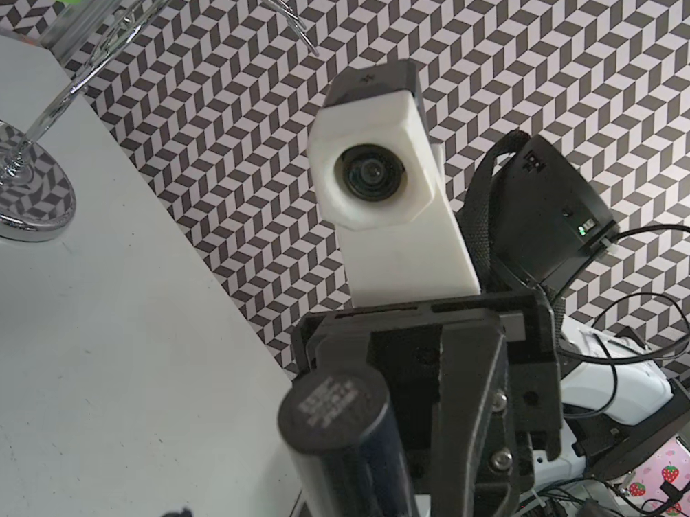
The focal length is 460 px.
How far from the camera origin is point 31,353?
0.424m

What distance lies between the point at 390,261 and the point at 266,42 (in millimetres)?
660

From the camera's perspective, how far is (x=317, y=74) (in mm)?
727

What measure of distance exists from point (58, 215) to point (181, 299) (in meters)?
0.188

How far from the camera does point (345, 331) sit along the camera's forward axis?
0.172 metres

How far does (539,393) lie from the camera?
168mm

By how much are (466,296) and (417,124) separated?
7.1 cm

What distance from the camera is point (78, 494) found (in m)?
0.387

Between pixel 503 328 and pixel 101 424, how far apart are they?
42.0 centimetres

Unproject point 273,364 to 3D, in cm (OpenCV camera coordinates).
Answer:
(-11.1, 16.4, 75.0)

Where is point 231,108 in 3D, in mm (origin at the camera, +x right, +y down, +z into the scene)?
(-180, -228, 763)

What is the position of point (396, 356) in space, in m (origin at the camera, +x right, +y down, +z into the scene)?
(0.020, 0.035, 0.171)

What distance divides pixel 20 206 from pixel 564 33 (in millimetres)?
716

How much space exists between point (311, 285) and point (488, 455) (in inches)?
25.36

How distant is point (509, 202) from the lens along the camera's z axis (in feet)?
0.714

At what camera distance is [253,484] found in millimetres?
560

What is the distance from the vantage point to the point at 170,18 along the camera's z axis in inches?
29.67

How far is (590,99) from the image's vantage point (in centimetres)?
66.1

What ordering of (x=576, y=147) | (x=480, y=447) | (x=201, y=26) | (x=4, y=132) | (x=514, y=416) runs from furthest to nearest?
(x=201, y=26)
(x=576, y=147)
(x=4, y=132)
(x=514, y=416)
(x=480, y=447)

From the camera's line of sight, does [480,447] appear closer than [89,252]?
Yes

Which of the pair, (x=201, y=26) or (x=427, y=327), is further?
(x=201, y=26)

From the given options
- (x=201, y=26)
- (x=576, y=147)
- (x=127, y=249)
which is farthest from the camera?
(x=201, y=26)

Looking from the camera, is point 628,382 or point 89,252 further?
point 89,252
